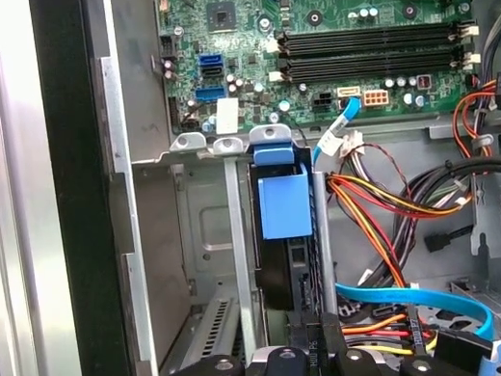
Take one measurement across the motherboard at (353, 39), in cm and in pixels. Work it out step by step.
True span: about 23.6 cm
Edges: (160, 39), (469, 39)
Span in pixels = 469 - 160 = 309 px
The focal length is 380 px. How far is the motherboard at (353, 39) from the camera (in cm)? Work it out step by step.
Distance from the camera = focal length * true span / span in pixels = 380 * 23.6 / 309 = 29.0 cm
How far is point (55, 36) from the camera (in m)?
0.138
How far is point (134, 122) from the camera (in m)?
0.229
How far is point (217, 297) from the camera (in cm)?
31.2
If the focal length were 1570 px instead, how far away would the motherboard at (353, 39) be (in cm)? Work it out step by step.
Distance from the camera = focal length * true span / span in pixels = 1570 * 23.6 / 309 = 119.9 cm
